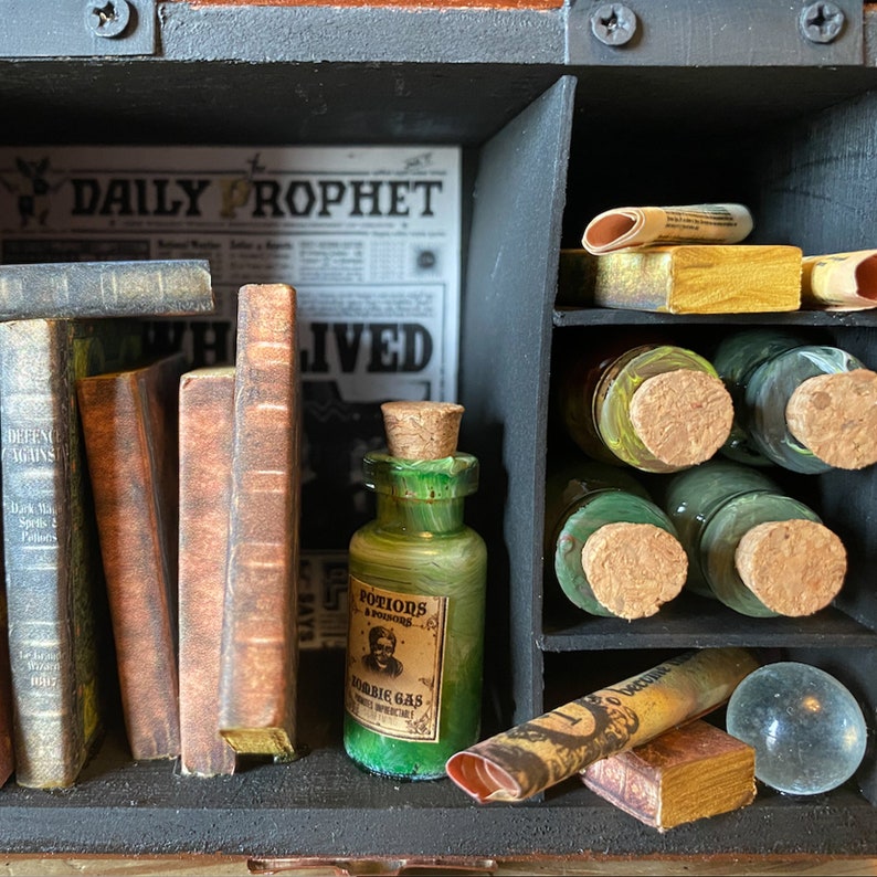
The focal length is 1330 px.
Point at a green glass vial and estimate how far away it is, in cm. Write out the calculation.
Pixel: (416, 611)
Endpoints: (407, 777), (426, 402)
Apparent size = sqrt((426 - 407)^2 + (777 - 402)^2) = 375 px
Actual size ≈ 4.5 cm
Depth = focal length * actual size / apparent size = 1330 * 4.5 / 375 = 16.0 cm
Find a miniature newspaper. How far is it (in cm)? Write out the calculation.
Pixel: (666, 226)
Endpoints: (584, 233), (750, 220)
Apparent size = sqrt((750 - 584)^2 + (233 - 220)^2) = 167 px
Actual size ≈ 1.8 cm
Depth = focal length * actual size / apparent size = 1330 * 1.8 / 167 = 14.3 cm
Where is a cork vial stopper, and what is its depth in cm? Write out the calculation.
Pixel: (634, 568)
Endpoints: (582, 555), (684, 581)
Apparent size = sqrt((684 - 582)^2 + (581 - 555)^2) = 105 px
Actual size ≈ 1.2 cm
Depth = focal length * actual size / apparent size = 1330 * 1.2 / 105 = 15.2 cm
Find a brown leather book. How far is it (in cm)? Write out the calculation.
Pixel: (263, 529)
Endpoints: (256, 751), (270, 284)
Apparent size = sqrt((270 - 256)^2 + (751 - 284)^2) = 467 px
Actual size ≈ 5.1 cm
Depth = focal length * actual size / apparent size = 1330 * 5.1 / 467 = 14.5 cm
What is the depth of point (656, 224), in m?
0.145
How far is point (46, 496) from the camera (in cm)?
15.1
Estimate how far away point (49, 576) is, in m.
0.152
